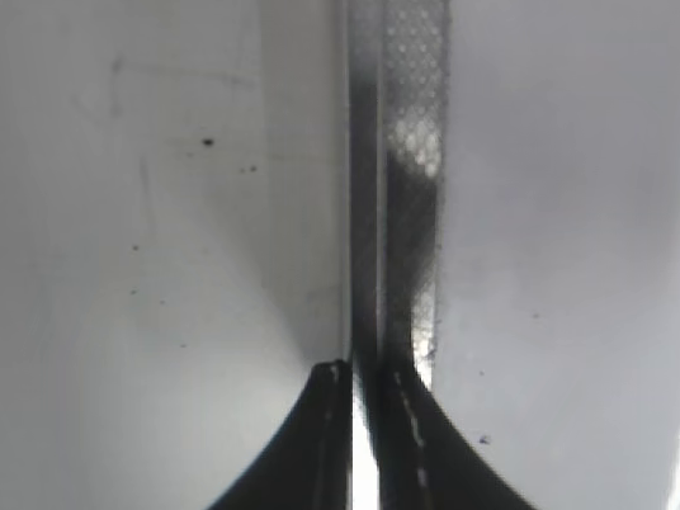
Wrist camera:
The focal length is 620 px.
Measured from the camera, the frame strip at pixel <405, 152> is 11.3 cm away.
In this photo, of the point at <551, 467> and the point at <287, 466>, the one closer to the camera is the point at <287, 466>.
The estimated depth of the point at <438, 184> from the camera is 11.6 cm.
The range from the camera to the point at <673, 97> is 11.3 cm.
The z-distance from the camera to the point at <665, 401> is 13.8 cm.
